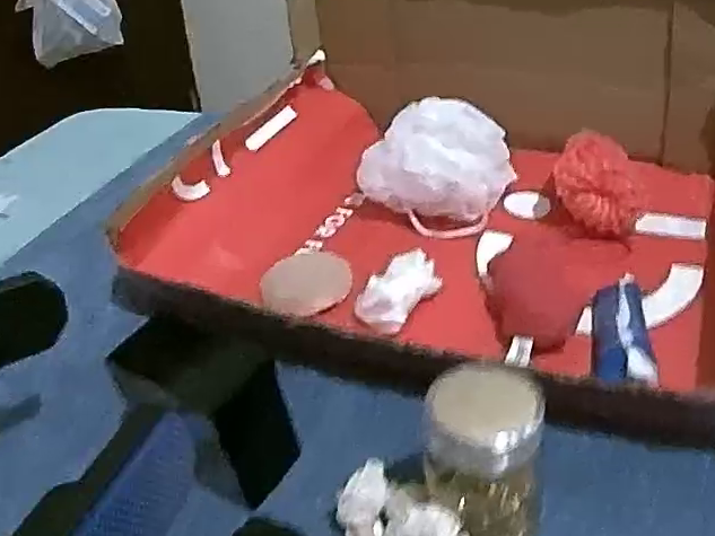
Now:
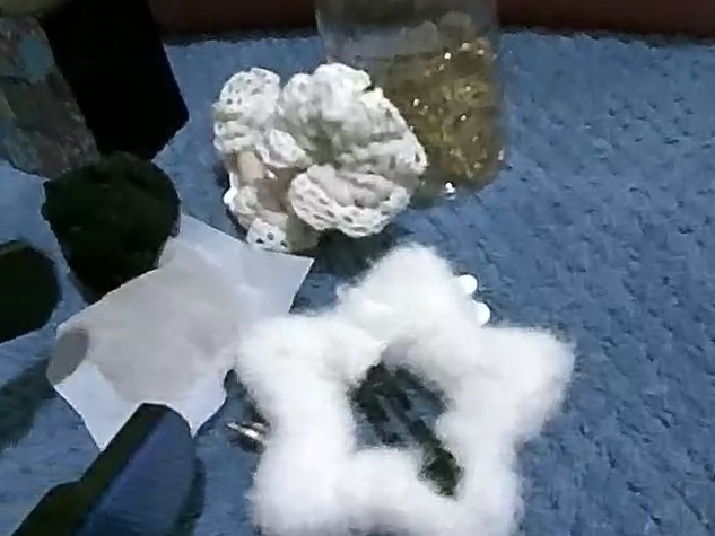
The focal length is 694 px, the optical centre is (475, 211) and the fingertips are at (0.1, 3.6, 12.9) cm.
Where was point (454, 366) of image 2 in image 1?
out of view
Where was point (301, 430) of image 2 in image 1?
out of view
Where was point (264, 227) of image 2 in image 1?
out of view
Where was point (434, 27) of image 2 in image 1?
[502, 482]
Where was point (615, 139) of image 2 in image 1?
out of view
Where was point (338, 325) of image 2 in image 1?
out of view
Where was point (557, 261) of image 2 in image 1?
out of view
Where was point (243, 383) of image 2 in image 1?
out of view
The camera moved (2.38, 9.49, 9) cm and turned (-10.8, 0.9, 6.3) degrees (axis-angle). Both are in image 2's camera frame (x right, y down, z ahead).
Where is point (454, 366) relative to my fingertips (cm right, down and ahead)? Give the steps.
In image 1: out of view, so can't triangulate
Estimated depth ≈ 12.3 cm
Right of the camera = (x - centre x) × depth / focal length = (454 - 475) × 12.3 / 694 = -0.4 cm
Down from the camera = (y - centre y) × depth / focal length = (366 - 211) × 12.3 / 694 = 2.7 cm
Offset = (right, down, depth) - fingertips = (-0.4, 2.7, 12.3) - (0.1, 3.6, 12.9) = (-0.5, -0.9, -0.6) cm
Is that point where the fingertips would close? yes
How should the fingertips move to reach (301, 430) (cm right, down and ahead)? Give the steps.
In image 1: out of view, so can't triangulate
Estimated depth ≈ 11.3 cm
Right of the camera ≈ -3.0 cm
Down from the camera ≈ 3.8 cm
Offset = (right, down, depth) - fingertips = (-3.0, 3.8, 11.3) - (0.1, 3.6, 12.9) = (-3.1, 0.2, -1.6) cm
Is that point where the fingertips would close? maybe
